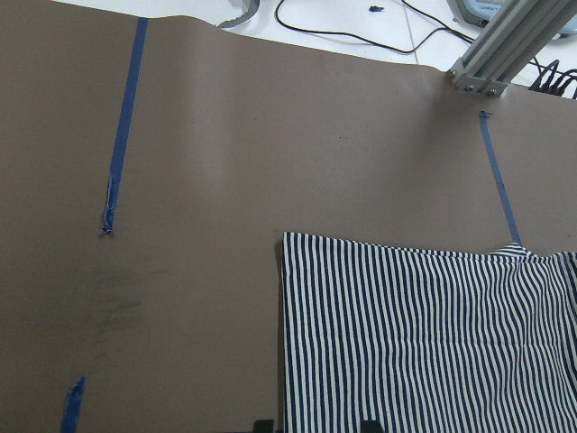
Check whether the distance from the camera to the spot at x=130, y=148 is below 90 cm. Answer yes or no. Yes.
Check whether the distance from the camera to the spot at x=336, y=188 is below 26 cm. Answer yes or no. No.
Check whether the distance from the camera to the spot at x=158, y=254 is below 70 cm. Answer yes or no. Yes.
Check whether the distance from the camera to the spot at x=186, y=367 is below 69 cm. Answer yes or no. Yes.
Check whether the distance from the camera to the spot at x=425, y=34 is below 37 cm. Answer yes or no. No.
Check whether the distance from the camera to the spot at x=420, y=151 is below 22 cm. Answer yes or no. No.
